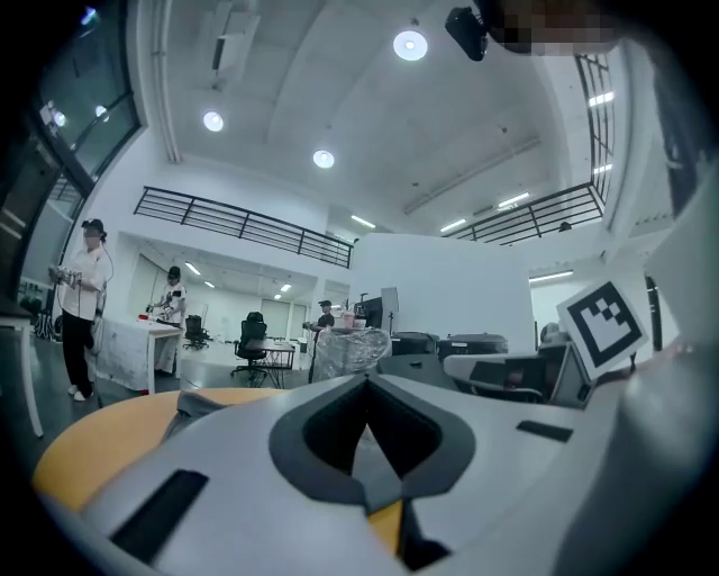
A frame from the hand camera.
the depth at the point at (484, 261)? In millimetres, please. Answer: Looks like 1920 mm.
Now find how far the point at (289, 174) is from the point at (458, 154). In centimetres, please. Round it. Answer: Looks like 515 cm.
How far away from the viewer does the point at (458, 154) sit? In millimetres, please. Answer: 3924 mm or so.
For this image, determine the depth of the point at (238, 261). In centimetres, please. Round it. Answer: I'd say 352 cm.
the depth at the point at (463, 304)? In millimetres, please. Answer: 2059 mm, roughly.
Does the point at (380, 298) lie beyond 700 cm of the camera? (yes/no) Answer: No.
